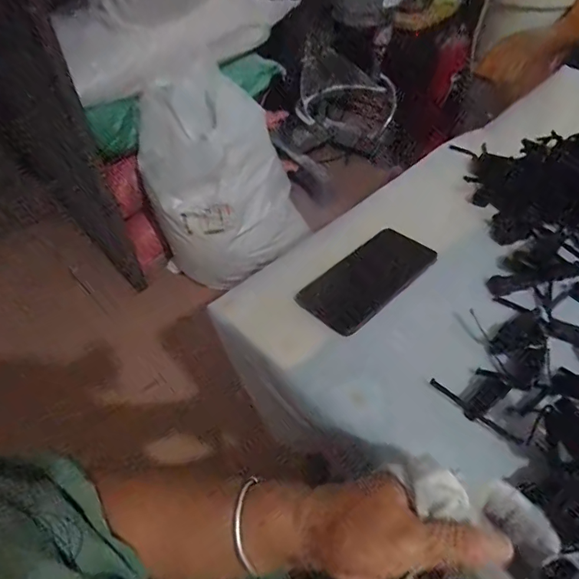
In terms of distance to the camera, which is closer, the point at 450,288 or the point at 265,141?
the point at 450,288

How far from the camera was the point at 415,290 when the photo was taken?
48.8 centimetres

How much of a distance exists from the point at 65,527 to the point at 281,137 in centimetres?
135.1

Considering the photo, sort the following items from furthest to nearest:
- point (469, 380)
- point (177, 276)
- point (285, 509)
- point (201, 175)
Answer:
point (177, 276), point (201, 175), point (469, 380), point (285, 509)

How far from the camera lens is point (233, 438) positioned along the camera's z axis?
0.41 metres

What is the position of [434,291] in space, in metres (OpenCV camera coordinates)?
(0.160, 0.002, 0.486)

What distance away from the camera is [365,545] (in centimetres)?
25.0

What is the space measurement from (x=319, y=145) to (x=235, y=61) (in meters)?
0.47

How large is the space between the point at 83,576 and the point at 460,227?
0.51 meters

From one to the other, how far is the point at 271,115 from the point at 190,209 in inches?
20.59

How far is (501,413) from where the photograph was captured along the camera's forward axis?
0.39m

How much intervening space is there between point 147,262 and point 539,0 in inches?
52.99

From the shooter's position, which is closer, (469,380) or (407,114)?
(469,380)

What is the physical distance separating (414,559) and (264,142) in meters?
1.02

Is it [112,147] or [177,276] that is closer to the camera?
[112,147]

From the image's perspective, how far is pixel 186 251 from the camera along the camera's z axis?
1135 millimetres

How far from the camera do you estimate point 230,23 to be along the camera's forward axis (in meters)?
1.07

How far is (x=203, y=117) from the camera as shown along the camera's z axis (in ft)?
3.34

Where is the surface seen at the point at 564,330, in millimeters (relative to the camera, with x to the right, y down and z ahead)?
(274, 41, 439)

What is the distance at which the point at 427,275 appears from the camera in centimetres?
50.3

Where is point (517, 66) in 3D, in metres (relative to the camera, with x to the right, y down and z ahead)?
(0.524, -0.513, 1.014)

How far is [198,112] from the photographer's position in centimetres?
100.4

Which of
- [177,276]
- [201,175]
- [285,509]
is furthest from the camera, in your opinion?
[177,276]
